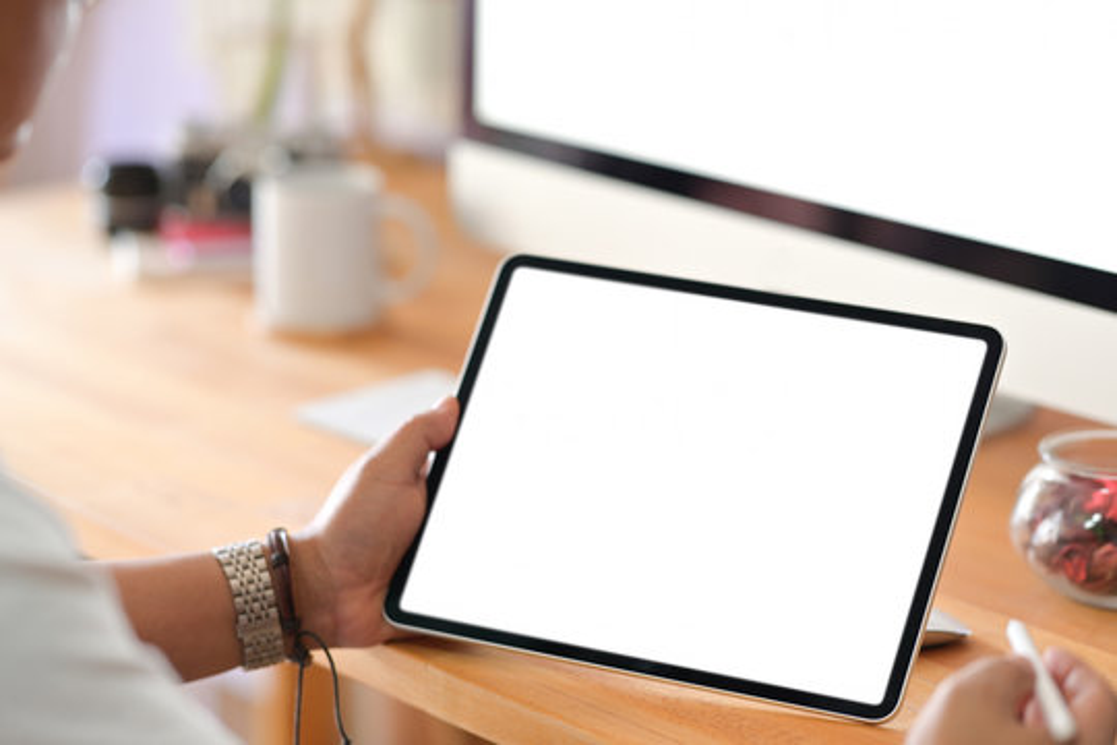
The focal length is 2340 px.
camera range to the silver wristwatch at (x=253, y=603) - 124.9 centimeters
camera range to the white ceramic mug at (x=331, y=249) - 171.6 centimeters
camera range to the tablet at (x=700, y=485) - 121.0 centimeters
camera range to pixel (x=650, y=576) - 120.1 centimeters
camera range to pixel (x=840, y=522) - 118.1 centimeters
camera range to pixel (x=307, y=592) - 125.6 centimeters
